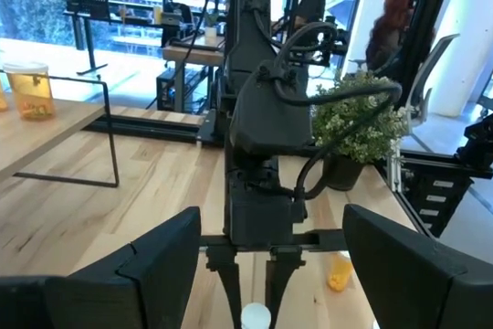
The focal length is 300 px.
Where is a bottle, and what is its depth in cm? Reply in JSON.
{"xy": [255, 312], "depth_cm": 26.6}
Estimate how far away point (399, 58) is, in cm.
59.7
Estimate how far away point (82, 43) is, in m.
3.893
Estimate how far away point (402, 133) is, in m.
0.491
